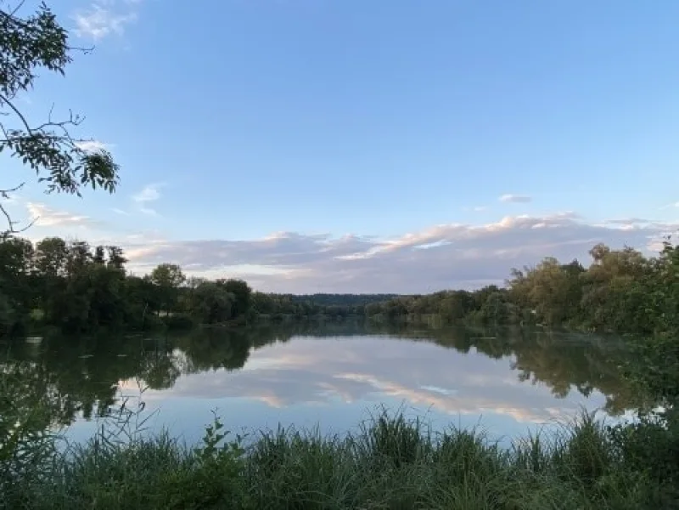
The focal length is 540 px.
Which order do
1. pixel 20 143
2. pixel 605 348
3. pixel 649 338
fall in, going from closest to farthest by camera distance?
pixel 20 143 → pixel 649 338 → pixel 605 348

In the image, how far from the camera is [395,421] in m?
7.24

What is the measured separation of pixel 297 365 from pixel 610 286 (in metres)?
32.6

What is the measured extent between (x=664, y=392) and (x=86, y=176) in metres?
4.02

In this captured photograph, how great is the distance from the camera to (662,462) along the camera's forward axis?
3324 mm

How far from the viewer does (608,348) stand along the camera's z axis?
111ft

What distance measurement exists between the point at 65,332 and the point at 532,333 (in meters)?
46.4

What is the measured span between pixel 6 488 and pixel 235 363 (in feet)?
86.2

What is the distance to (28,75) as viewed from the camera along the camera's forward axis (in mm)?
3473

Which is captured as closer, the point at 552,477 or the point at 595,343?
the point at 552,477

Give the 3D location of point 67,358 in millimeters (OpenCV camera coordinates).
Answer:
(-14274, 5411, 28125)

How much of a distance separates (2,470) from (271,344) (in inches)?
1706

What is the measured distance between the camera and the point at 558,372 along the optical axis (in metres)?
24.5

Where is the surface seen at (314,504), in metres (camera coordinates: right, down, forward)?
(-0.22, 2.22, 4.77)

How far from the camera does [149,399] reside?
53.6ft

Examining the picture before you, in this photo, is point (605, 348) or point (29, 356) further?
point (605, 348)

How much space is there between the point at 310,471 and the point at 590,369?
23.3 m

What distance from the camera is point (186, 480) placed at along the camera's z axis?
3664 millimetres

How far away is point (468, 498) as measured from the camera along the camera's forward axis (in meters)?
4.75

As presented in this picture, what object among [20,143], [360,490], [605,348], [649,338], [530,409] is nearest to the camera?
[20,143]

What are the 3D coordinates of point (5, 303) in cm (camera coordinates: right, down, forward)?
(-711, 102, 1141)

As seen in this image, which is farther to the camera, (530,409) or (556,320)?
(556,320)

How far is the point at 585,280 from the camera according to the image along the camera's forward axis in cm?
5831
